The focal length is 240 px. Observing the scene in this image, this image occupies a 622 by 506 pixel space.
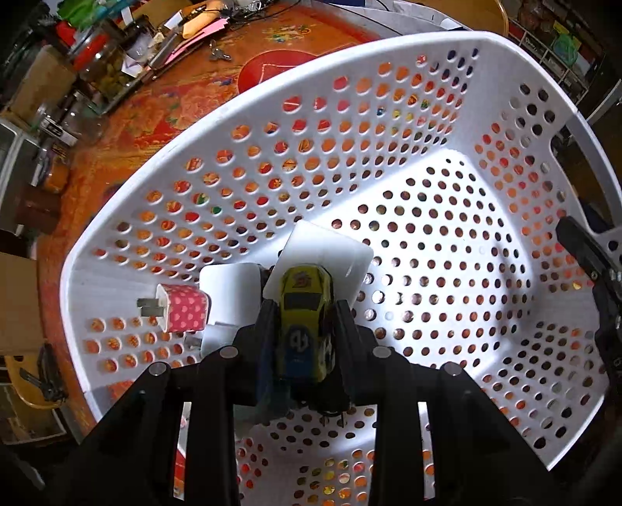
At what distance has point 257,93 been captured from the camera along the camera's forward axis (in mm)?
85

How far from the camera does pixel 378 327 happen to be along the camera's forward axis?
0.177m

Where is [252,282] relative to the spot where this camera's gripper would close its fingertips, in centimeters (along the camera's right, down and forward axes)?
(-3.6, -0.9, 3.3)

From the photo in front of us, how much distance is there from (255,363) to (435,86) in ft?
0.590

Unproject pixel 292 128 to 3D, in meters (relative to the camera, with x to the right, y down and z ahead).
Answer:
(-0.006, -0.058, 0.109)

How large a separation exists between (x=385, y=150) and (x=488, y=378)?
22.0 cm

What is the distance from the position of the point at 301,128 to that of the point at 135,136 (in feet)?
1.142

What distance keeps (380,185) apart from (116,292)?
0.219m

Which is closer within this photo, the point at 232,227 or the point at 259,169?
the point at 259,169

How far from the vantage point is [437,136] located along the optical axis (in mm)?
171

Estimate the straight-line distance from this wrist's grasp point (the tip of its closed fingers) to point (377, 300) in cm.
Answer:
7.9

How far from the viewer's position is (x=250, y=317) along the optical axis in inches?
6.25

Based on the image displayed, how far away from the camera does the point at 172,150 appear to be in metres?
0.086

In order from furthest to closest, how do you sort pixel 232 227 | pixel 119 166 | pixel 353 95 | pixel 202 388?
pixel 119 166 > pixel 232 227 > pixel 353 95 > pixel 202 388

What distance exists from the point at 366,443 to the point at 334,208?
213 millimetres

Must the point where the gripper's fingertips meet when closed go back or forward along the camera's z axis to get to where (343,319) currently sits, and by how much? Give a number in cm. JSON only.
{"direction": "back", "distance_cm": 3.2}

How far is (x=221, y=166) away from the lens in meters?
0.108

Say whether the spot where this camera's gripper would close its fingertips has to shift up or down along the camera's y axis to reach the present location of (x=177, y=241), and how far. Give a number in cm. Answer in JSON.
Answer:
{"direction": "up", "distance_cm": 3.7}

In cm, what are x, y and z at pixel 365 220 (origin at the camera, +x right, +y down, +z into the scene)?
(5.0, -2.1, 19.3)

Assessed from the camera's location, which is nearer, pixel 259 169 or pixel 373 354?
pixel 373 354

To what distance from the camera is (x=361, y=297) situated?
0.610 ft

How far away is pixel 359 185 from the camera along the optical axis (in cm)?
18.7

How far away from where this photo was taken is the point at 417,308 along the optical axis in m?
0.174

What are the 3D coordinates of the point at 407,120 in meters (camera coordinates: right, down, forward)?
(0.070, -0.087, 0.138)

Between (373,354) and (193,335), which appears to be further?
(193,335)

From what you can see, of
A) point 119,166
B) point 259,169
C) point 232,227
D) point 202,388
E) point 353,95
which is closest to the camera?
point 202,388

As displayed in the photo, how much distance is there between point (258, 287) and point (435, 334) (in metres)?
0.148
